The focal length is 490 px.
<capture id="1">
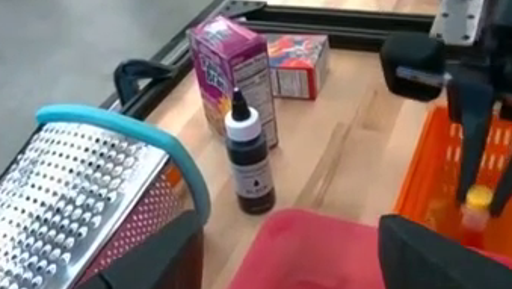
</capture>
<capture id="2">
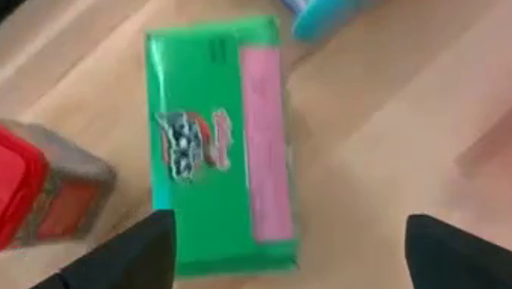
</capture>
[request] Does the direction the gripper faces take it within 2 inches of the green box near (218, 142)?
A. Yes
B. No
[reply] A
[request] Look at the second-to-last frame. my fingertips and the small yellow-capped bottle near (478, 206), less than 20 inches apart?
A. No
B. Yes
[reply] B
